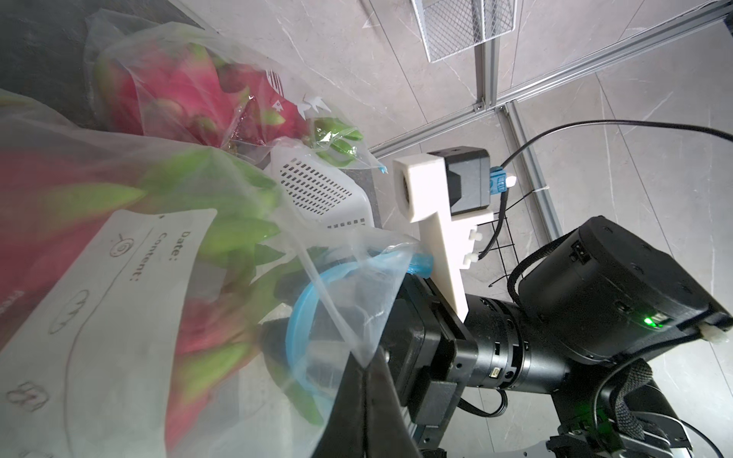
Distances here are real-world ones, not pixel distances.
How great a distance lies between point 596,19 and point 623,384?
0.756 m

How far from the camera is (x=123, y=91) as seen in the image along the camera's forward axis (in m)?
0.187

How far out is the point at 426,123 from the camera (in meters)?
0.857

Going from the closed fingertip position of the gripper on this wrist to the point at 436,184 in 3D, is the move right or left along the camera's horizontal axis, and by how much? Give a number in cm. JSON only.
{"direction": "right", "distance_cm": 3.5}

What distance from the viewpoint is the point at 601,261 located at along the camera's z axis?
0.410 ft

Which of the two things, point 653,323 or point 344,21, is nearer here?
point 653,323

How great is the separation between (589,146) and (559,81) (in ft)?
0.631

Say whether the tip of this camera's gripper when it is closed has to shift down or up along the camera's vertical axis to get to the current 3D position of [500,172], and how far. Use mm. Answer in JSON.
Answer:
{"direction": "up", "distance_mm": 74}

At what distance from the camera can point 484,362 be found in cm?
14.8

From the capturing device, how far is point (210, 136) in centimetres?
22.1

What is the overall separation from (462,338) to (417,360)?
0.024 m

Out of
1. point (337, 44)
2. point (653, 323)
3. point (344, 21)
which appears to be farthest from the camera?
point (337, 44)

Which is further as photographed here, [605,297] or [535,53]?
[535,53]

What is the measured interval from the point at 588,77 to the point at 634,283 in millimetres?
859

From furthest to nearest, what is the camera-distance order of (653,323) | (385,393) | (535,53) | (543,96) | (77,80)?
1. (543,96)
2. (535,53)
3. (77,80)
4. (653,323)
5. (385,393)

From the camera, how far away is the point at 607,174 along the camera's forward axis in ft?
2.199

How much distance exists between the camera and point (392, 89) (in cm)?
66.2

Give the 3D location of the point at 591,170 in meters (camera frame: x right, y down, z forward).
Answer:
(0.604, -0.121, 0.685)

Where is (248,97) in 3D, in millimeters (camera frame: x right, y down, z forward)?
(-117, -113, 255)

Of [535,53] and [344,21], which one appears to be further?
[535,53]

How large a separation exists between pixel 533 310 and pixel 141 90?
0.294 meters

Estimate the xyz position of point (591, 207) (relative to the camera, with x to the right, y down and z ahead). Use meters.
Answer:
(0.598, -0.029, 0.680)

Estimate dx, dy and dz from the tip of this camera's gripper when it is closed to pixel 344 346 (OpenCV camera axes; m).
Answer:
(-0.009, 0.000, 0.013)

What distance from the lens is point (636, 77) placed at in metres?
0.661

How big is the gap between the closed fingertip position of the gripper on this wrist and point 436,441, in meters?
0.076

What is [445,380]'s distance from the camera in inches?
4.68

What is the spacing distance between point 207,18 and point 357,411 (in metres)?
0.542
